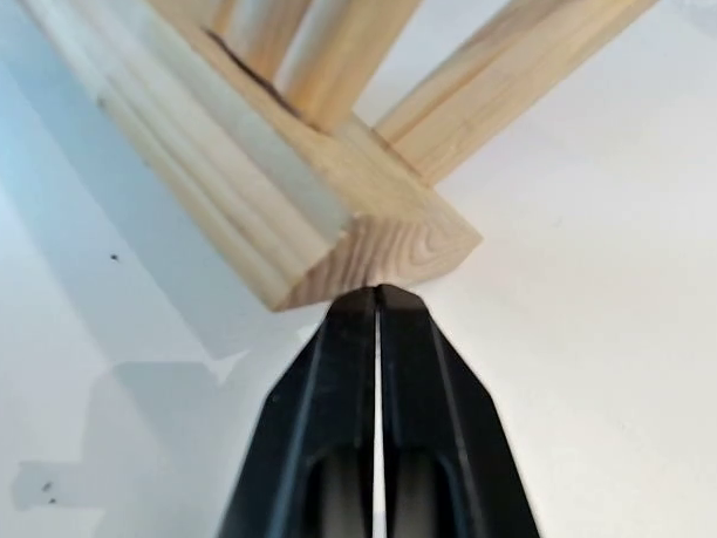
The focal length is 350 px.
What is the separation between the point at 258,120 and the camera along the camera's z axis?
0.074 metres

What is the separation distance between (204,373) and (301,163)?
0.376 ft

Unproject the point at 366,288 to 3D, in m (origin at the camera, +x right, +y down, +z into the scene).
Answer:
(0.002, 0.004, 0.080)

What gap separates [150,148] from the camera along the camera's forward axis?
8.8 cm

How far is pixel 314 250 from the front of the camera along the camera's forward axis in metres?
0.071

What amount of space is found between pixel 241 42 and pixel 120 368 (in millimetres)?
134

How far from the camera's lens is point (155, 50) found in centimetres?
8.5

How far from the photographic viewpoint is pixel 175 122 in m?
0.083

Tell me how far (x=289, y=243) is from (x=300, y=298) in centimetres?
1.3

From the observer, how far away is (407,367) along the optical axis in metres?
0.064

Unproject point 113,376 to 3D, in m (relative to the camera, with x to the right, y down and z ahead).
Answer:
(-0.101, 0.044, 0.146)

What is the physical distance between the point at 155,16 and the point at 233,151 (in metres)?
0.039

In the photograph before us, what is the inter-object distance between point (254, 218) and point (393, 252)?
0.114ft

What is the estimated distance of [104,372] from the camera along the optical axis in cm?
14.6

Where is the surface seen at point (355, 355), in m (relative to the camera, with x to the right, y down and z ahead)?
(-0.001, 0.016, 0.066)

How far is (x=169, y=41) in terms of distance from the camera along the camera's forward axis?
0.270ft

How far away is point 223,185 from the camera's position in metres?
0.078

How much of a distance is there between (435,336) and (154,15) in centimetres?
9.5
